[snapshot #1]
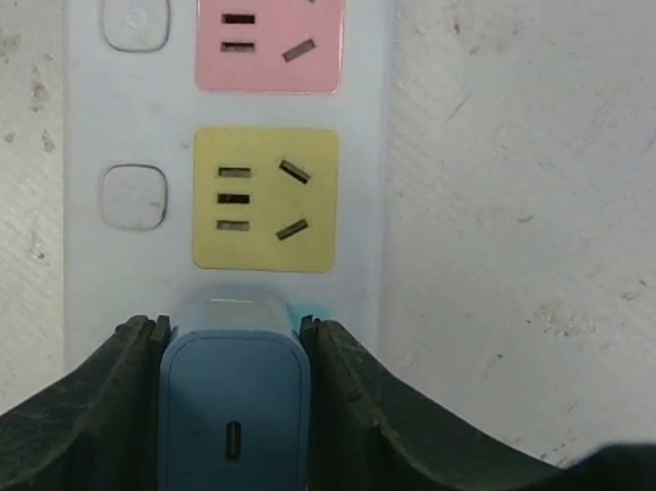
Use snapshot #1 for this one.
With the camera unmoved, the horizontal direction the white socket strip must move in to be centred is right.
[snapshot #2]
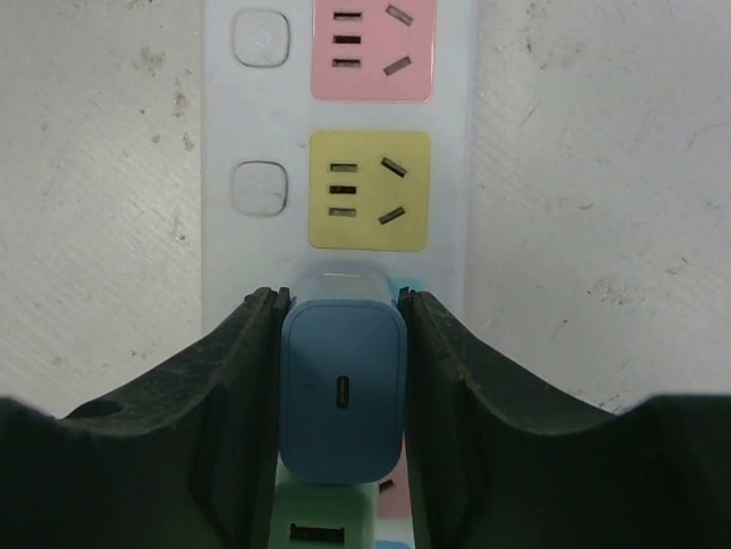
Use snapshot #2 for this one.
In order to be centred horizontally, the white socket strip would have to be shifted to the right.
